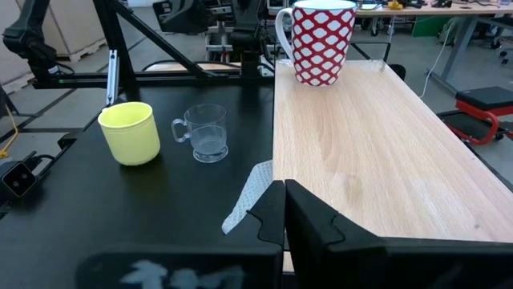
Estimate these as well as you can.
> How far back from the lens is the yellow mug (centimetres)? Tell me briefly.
About 42.1 cm.
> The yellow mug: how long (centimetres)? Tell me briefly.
11.6 cm, roughly.
